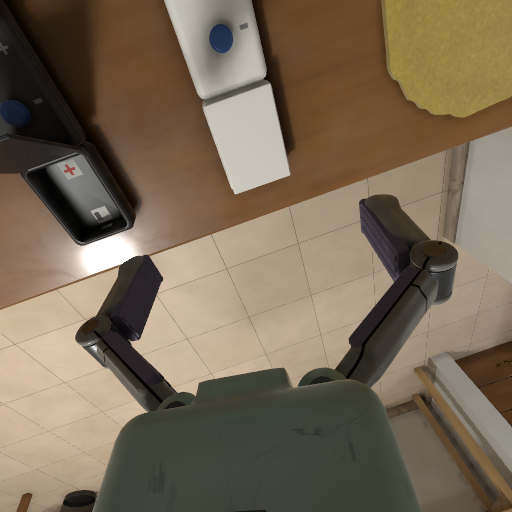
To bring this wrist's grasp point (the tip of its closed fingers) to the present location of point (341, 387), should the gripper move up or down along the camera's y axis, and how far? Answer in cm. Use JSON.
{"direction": "down", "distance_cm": 3.1}

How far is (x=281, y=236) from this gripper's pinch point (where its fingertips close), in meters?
1.127

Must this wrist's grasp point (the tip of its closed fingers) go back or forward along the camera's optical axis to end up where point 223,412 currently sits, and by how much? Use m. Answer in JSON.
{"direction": "back", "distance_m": 0.073}

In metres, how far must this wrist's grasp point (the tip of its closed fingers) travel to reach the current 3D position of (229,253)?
1.123

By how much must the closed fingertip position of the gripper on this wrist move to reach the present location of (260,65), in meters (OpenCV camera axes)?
(0.004, -0.114, 0.058)

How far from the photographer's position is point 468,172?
1147mm

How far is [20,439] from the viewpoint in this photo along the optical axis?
1686 millimetres

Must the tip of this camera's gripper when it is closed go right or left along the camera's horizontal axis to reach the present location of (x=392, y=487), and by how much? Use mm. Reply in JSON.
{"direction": "right", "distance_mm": 21}

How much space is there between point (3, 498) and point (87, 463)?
2.160 feet

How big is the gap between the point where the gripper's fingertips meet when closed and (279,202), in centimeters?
14.3

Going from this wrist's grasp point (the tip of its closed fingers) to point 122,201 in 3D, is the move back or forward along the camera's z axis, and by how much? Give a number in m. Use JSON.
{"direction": "forward", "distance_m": 0.095}

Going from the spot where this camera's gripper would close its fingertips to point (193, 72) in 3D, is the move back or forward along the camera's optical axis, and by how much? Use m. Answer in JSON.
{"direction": "forward", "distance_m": 0.054}

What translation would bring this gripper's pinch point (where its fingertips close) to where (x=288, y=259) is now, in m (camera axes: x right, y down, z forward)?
(0.147, 0.022, 1.196)

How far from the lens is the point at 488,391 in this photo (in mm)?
1907

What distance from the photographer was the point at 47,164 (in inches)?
7.70

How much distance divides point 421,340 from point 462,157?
48.32 inches

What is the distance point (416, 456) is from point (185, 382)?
1.731 meters

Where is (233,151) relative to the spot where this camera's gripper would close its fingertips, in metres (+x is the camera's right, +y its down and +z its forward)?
(-0.015, -0.068, 0.081)

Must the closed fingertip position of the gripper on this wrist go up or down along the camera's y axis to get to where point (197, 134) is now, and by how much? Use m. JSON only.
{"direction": "up", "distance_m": 0.084}

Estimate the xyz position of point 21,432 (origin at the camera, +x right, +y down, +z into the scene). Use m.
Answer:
(-1.310, 0.986, 1.652)
